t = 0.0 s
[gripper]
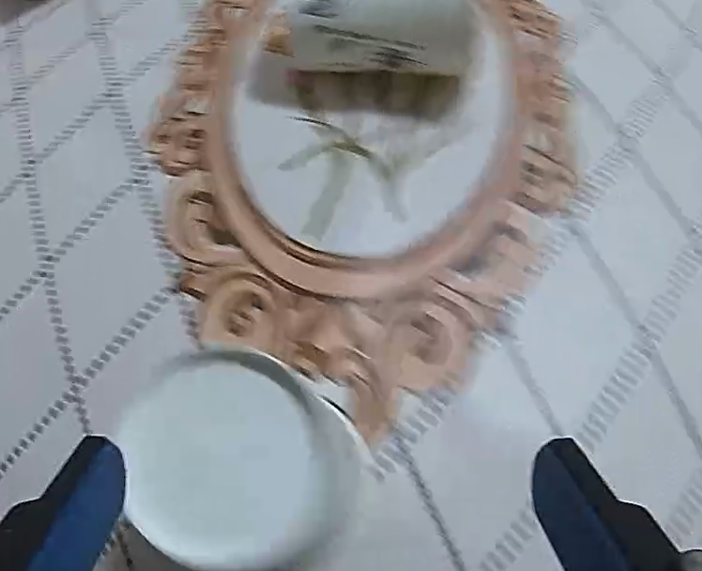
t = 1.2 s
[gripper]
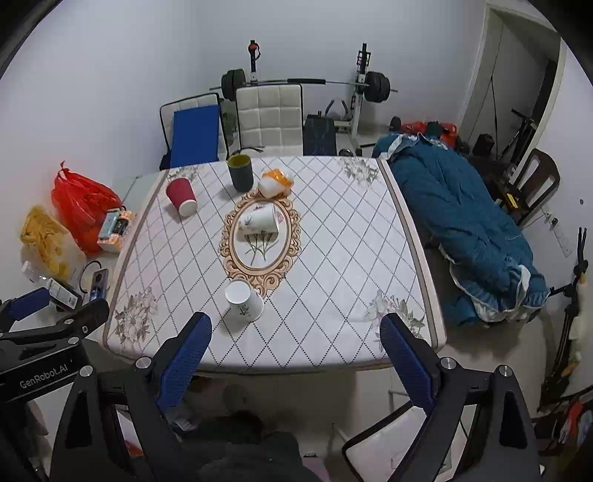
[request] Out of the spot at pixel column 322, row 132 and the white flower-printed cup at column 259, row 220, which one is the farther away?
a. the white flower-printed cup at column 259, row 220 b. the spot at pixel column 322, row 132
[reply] b. the spot at pixel column 322, row 132
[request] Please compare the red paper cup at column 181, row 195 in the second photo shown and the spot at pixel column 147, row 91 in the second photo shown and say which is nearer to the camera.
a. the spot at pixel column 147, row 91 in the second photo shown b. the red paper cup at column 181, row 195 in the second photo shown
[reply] b. the red paper cup at column 181, row 195 in the second photo shown
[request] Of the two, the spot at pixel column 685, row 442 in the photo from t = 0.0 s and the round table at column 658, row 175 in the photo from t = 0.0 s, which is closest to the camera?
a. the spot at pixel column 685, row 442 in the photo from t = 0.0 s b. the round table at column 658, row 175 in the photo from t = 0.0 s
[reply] a. the spot at pixel column 685, row 442 in the photo from t = 0.0 s
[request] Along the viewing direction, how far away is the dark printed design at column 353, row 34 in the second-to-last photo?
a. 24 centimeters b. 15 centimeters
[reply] a. 24 centimeters
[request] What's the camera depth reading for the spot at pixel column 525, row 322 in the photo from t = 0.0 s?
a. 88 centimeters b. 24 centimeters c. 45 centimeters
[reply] b. 24 centimeters
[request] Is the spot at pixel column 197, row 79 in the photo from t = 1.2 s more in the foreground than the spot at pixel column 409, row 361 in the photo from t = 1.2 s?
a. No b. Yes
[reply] a. No
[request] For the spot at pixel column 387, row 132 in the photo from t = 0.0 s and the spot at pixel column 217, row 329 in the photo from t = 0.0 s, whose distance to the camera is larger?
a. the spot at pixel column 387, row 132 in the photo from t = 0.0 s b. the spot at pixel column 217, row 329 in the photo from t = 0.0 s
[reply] a. the spot at pixel column 387, row 132 in the photo from t = 0.0 s
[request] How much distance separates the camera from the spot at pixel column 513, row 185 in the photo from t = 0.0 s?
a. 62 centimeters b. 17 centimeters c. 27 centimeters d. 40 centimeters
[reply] c. 27 centimeters
